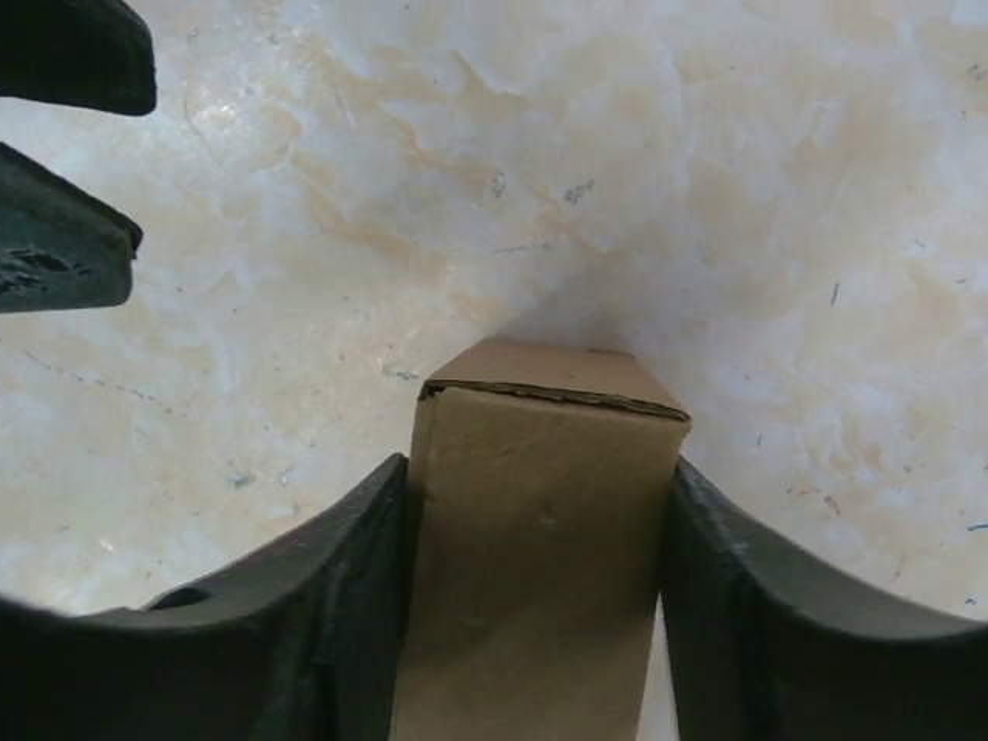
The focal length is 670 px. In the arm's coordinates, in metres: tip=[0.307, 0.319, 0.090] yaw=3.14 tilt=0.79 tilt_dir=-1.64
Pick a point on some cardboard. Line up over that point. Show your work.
Cardboard: pixel (550, 431)
Where the gripper would land: (539, 466)
Gap right in the picture ≈ 0.001 m
Gap up in the picture ≈ 0.012 m
Picture right, in the arm's axes = (cos(yaw), sin(yaw)) = (cos(3.14), sin(3.14)) = (-1.000, 0.002)
Picture up, in the arm's axes = (-sin(yaw), cos(yaw)) = (-0.002, -1.000)
Move = gap right × picture right + gap up × picture up = 0.001 × (-1.000, 0.002) + 0.012 × (-0.002, -1.000) = (-0.001, -0.012) m
New position = tip + move = (0.307, 0.319) + (-0.001, -0.012) = (0.306, 0.307) m
Length of the move = √((-0.001)² + (-0.012)²) = 0.012 m
Lined up before moving (within 0.02 m)? 0.012 < 0.02, so yes
